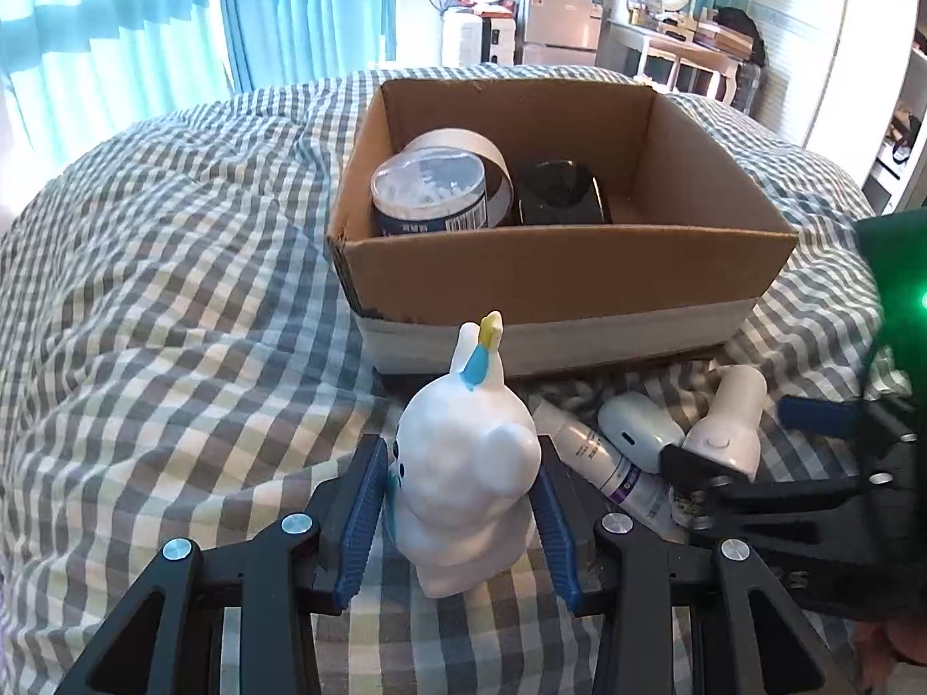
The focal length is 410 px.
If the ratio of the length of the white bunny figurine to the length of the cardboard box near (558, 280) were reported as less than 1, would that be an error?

no

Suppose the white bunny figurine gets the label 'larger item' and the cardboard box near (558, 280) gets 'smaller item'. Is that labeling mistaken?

yes

